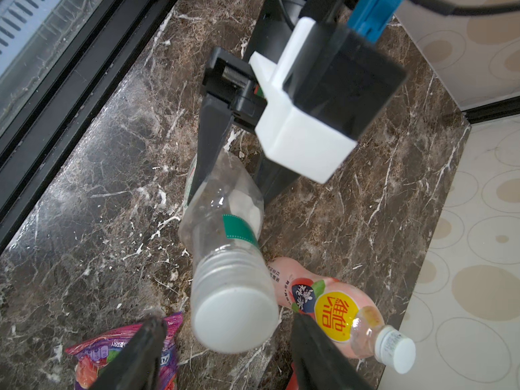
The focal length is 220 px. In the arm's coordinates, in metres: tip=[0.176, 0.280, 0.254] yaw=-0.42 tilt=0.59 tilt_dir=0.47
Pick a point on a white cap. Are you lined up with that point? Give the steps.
White cap: at (235, 322)
Going straight down, the gripper lands at: (229, 325)
Offset right in the image ≈ 0.003 m
Offset up in the image ≈ 0.000 m
Image right, in the arm's axes = (cos(yaw), sin(yaw)) = (cos(-0.42), sin(-0.42)) = (0.913, -0.408)
Image up, in the arm's axes = (-sin(yaw), cos(yaw)) = (0.408, 0.913)
Move = offset right × image right + offset up × image up = 0.003 × (0.913, -0.408) + 0.000 × (0.408, 0.913) = (0.003, -0.001) m
New position = tip + move = (0.176, 0.280) + (0.003, -0.001) = (0.179, 0.279) m
Distance to move = √(0.003² + (-0.001)²) = 0.003 m
Lined up (within 0.02 m)? 0.003 < 0.02, so yes
